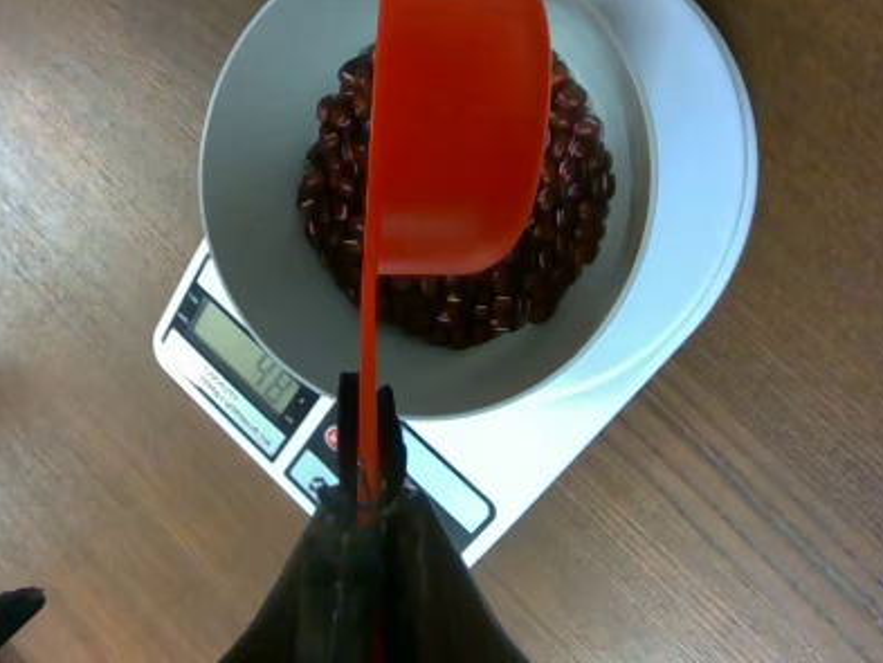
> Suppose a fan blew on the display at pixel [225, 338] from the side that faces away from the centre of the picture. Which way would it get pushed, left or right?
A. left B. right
B
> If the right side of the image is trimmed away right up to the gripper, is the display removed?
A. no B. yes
A
